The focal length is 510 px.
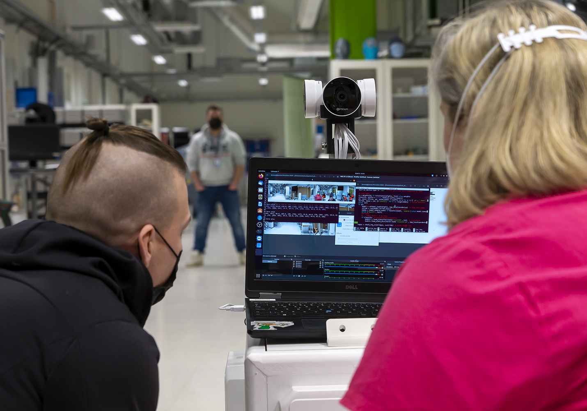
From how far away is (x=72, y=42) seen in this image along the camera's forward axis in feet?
32.5

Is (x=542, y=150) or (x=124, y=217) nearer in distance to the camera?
(x=542, y=150)

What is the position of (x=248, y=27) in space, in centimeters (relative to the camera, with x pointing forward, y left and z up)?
(1069, 93, 372)

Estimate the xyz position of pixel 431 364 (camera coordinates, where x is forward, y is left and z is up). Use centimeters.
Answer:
(46, -12, -14)

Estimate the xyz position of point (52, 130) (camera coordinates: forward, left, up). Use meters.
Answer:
(5.70, 2.68, 0.83)

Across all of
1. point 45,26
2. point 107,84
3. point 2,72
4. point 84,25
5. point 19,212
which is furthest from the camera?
point 107,84

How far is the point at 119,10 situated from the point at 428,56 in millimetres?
5566

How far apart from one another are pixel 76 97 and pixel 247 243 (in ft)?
36.7

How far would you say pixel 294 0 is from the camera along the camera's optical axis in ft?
35.2

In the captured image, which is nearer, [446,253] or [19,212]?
[446,253]

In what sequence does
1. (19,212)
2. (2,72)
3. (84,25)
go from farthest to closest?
(84,25), (19,212), (2,72)

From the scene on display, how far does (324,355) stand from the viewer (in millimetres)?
876

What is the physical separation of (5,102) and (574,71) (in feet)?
13.6

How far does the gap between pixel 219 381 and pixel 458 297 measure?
2.12 meters

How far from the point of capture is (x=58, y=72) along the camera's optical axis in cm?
963

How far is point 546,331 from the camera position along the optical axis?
1.46 ft

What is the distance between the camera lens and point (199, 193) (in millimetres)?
5164

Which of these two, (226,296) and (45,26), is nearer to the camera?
(226,296)

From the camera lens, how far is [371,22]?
664 centimetres

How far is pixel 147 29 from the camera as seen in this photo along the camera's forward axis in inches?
416

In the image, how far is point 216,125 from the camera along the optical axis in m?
5.07

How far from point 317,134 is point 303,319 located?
309 inches

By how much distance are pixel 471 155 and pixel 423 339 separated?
8.2 inches
